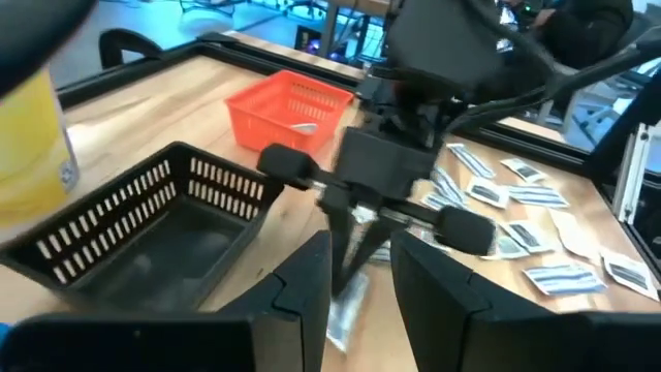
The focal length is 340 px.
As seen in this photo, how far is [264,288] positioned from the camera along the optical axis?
67 millimetres

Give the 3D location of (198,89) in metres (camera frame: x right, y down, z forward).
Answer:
(-0.212, -0.159, 0.529)

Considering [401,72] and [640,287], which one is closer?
[401,72]

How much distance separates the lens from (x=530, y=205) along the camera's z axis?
0.46 metres

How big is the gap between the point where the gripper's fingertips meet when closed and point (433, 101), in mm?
142

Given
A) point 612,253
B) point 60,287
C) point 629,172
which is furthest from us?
point 629,172

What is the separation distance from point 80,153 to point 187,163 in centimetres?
14.2

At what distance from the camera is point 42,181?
9.91 inches

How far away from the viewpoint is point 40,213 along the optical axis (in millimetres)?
261

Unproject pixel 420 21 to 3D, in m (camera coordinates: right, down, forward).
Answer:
(0.050, -0.096, 0.190)

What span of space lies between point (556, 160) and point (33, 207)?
699 millimetres

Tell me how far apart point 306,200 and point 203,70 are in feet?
1.21

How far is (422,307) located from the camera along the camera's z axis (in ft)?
0.26

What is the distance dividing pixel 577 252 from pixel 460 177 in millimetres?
168

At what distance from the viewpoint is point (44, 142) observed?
244mm

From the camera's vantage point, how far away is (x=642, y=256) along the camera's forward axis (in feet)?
1.40

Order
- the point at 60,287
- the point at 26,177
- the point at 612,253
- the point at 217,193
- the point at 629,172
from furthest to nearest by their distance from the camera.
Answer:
1. the point at 629,172
2. the point at 612,253
3. the point at 217,193
4. the point at 26,177
5. the point at 60,287

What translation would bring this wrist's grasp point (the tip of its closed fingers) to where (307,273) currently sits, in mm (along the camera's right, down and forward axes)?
(-16, 0, -35)

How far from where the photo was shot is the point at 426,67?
0.19 metres

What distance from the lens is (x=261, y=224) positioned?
0.32 meters

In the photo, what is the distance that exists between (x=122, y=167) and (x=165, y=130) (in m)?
0.09

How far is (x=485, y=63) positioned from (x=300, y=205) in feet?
0.76

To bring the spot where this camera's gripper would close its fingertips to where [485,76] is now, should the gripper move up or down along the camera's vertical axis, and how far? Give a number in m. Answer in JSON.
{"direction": "up", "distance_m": 0.084}

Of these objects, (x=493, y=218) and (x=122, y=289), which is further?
(x=493, y=218)

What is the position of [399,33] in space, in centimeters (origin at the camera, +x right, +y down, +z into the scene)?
(3.8, -8.9, 18.9)

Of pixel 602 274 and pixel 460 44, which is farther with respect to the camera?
pixel 602 274

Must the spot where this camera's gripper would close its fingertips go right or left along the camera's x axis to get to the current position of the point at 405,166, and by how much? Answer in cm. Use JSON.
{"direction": "right", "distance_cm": 3.7}
